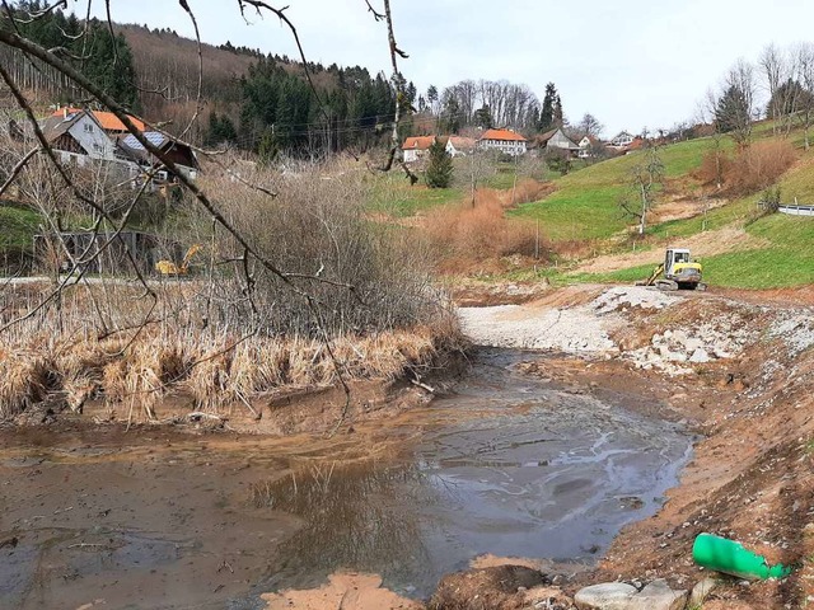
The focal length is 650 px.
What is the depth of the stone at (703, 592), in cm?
425.4
